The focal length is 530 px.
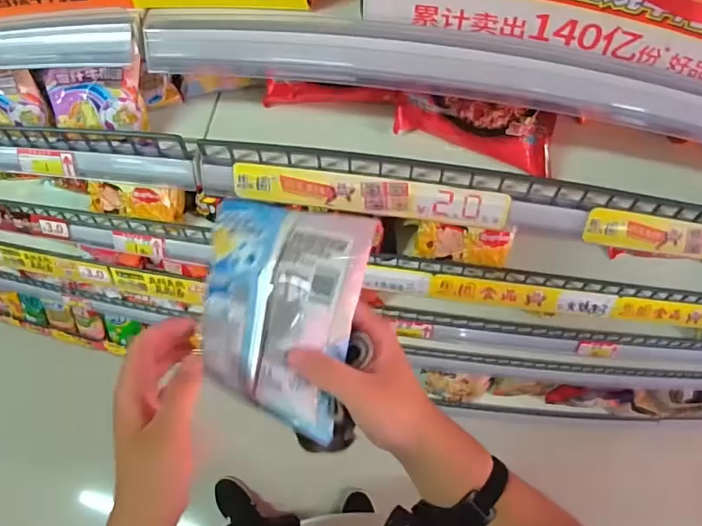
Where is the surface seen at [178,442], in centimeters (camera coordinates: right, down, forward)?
(-11.3, 12.5, 33.6)

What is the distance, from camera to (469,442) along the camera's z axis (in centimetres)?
40.8

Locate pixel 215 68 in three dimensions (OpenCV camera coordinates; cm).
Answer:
(-14.7, -21.6, 54.8)

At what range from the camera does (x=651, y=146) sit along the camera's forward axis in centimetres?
48.1

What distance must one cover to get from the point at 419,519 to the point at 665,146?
0.436m

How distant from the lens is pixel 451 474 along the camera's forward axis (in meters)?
0.398

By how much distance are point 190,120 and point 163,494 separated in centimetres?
40.6

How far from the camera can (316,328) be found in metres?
0.363

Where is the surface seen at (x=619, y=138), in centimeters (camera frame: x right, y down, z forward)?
(28.3, -12.0, 49.0)

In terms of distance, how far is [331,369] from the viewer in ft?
1.216

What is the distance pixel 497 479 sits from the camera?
0.415 meters

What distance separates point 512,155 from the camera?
528 millimetres

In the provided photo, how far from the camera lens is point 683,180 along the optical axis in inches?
19.15

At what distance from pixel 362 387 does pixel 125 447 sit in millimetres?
174

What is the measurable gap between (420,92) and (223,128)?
0.710 ft

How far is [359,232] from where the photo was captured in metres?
0.356
